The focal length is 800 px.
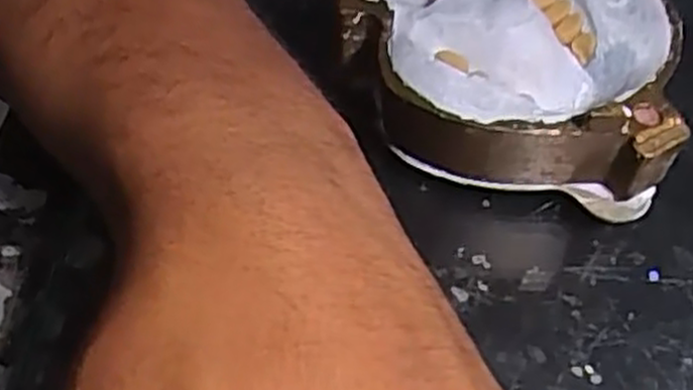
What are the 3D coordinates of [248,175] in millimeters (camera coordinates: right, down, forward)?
(-18, -4, 148)

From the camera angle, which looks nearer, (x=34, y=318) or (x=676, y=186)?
(x=34, y=318)

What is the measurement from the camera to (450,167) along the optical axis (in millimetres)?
222

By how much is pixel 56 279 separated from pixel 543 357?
0.125 m

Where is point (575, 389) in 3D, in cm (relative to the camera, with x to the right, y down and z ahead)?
(5.4, 4.6, 19.8)

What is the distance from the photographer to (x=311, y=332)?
0.129 m

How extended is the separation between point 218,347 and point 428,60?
0.379 ft

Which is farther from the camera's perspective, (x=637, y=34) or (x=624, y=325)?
(x=637, y=34)

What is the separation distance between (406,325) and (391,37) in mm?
107

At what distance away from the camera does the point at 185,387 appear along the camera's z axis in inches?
4.86

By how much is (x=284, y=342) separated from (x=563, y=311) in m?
0.106

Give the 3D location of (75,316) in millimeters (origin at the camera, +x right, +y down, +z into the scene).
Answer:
(-69, 31, 201)

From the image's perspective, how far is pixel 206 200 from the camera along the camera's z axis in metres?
0.146

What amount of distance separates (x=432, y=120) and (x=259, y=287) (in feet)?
0.301

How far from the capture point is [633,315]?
21.1 cm

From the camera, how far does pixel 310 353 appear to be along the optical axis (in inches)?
4.99

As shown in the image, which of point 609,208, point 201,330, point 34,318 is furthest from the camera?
point 609,208

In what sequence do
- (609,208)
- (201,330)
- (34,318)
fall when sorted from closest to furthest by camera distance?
(201,330) < (34,318) < (609,208)

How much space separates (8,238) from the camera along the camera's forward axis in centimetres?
21.5

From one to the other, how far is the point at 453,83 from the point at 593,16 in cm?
5.1

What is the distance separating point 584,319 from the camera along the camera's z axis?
0.208 meters

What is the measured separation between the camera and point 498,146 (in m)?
0.210
